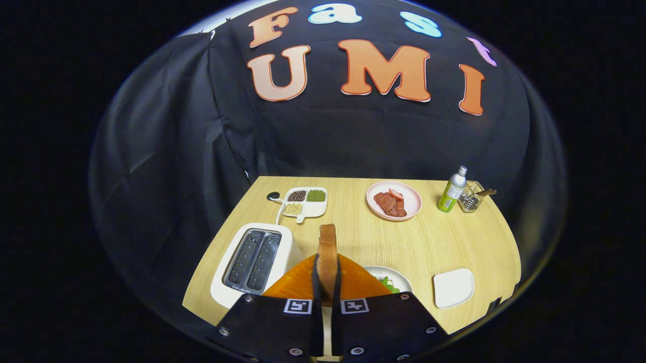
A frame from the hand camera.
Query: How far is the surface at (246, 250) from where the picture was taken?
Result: ~253 millimetres
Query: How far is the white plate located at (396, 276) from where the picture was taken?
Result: ~306 millimetres
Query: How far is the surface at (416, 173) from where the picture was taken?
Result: ~742 millimetres
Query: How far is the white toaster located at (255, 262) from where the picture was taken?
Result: ~230 millimetres
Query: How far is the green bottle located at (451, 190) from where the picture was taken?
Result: ~440 millimetres
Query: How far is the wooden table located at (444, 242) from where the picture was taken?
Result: ~388 millimetres
